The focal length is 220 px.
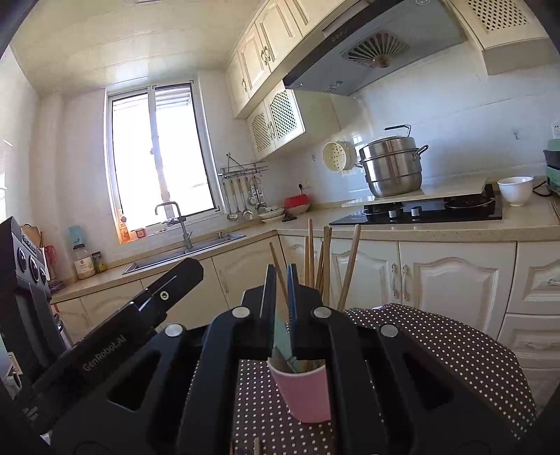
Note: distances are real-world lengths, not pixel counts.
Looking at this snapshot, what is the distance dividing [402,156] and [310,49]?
79.7 centimetres

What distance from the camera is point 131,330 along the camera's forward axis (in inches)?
2.41

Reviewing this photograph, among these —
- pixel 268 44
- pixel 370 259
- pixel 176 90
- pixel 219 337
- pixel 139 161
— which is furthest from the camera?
pixel 176 90

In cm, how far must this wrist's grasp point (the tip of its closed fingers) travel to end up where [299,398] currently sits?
16.2

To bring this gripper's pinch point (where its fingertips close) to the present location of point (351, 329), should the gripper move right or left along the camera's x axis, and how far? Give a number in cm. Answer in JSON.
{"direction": "right", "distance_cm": 2.4}

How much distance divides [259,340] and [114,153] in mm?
2016

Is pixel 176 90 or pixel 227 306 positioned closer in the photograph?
pixel 227 306

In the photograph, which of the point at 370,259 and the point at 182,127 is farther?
the point at 182,127

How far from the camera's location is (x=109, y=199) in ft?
4.220

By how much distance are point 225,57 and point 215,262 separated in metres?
1.804

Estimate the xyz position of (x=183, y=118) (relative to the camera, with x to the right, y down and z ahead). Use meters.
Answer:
(-0.894, -0.902, 1.706)

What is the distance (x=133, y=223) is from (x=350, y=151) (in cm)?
174.0

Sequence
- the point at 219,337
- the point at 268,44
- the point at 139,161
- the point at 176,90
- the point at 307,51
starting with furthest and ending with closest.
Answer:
the point at 176,90
the point at 139,161
the point at 268,44
the point at 307,51
the point at 219,337

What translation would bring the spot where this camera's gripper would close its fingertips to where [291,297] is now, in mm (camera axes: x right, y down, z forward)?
(4, 0, -37)

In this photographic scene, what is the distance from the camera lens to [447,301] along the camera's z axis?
0.478m

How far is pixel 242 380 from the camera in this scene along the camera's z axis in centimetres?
27.6

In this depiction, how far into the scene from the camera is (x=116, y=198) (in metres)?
1.373

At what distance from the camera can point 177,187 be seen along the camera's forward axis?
5.447ft

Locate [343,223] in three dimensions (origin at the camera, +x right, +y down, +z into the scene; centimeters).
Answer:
(27.9, 3.1, 94.0)

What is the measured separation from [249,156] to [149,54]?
4.363 ft

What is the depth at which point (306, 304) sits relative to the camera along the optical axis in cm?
8.5

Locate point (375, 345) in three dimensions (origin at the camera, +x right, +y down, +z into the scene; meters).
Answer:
(0.033, 0.045, 0.060)

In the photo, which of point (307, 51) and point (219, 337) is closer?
point (219, 337)

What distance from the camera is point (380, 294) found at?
0.730m

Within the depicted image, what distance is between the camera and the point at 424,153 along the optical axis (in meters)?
0.927

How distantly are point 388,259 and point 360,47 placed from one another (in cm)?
91.5

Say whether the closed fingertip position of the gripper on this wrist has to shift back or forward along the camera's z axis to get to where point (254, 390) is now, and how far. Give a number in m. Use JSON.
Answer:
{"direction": "forward", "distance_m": 0.121}
